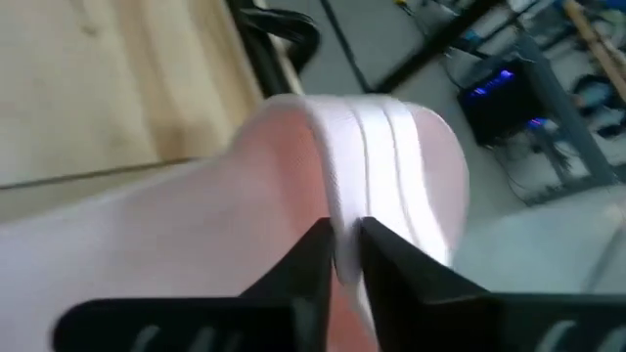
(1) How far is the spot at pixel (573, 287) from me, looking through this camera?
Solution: 2.35 m
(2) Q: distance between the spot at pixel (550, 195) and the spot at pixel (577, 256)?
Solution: 0.59 m
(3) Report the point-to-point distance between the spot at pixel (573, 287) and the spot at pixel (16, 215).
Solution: 3.11 m
